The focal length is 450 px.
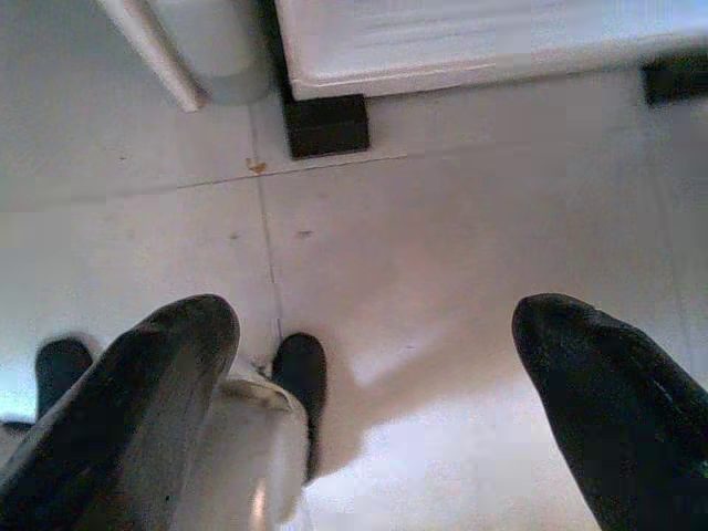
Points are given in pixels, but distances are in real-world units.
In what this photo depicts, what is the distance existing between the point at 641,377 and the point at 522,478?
654 millimetres

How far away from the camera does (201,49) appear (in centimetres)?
49.7

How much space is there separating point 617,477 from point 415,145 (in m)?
0.61

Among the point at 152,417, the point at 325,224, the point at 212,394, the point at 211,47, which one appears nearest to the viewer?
the point at 152,417

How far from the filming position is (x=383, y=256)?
63.1 cm

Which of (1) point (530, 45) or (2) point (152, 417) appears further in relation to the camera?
(1) point (530, 45)

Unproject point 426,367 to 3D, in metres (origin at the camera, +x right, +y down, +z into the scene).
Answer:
(0.099, 0.149, 0.622)

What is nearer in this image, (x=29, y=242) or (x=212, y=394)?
(x=212, y=394)

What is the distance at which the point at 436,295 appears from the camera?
0.63 meters

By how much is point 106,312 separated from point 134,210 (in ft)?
0.47

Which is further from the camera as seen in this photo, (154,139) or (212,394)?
(154,139)

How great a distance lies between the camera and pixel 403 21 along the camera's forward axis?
57.1 cm

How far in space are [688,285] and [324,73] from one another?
60.2 cm

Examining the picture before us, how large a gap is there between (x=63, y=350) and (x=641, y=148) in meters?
0.86

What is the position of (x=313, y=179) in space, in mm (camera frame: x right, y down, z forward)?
(-60, -117, 645)

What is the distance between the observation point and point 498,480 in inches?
24.43

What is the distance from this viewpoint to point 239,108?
642mm

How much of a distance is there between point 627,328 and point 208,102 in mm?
659

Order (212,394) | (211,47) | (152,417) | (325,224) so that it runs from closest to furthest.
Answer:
(152,417) → (212,394) → (211,47) → (325,224)

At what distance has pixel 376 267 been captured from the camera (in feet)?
2.06

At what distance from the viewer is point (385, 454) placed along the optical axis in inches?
24.15

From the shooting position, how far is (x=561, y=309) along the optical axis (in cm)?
8.7

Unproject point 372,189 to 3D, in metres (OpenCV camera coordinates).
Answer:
(0.025, -0.102, 0.643)
